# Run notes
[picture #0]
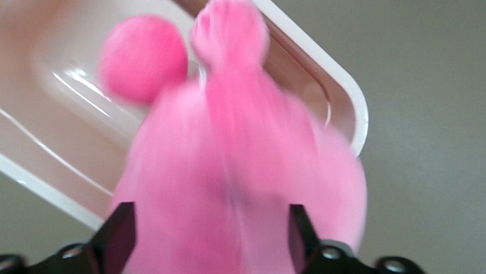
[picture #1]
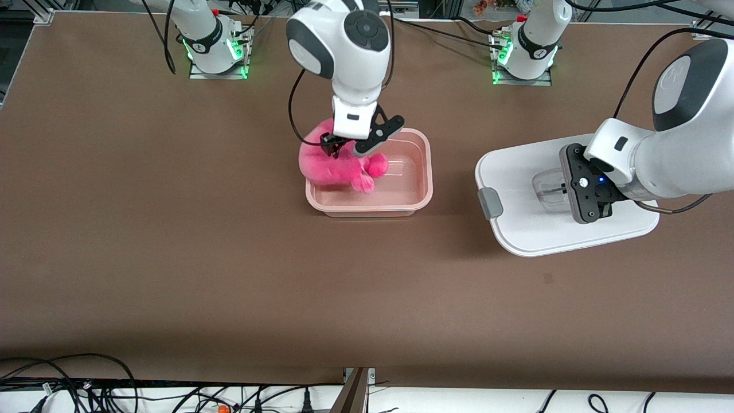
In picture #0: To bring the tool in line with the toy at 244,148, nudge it right.
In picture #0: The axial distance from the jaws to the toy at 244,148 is 30 millimetres.
